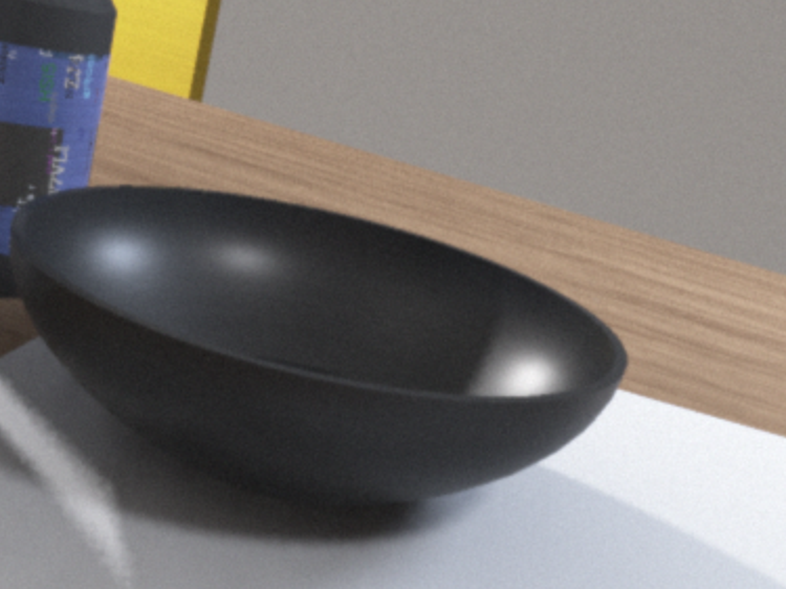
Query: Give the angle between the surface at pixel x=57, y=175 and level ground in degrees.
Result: About 90°
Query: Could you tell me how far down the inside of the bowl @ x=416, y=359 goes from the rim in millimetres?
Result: About 42 mm
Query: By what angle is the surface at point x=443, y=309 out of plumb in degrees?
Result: About 34°
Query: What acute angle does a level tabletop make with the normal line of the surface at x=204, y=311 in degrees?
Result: About 51°
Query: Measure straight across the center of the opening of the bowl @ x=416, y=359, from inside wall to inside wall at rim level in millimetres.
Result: About 154 mm
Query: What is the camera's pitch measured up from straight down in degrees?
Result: About 75°
